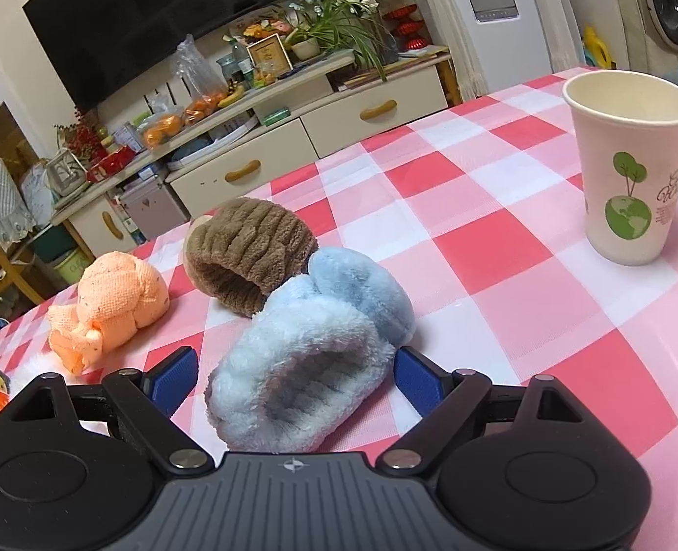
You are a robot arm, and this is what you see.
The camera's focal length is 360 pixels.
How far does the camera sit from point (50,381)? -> 2.7 in
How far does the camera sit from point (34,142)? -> 48.0 in
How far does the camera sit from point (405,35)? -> 47.5 in
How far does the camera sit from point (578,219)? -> 7.1 in
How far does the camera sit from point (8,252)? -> 46.7 in
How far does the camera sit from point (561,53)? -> 36.7 in
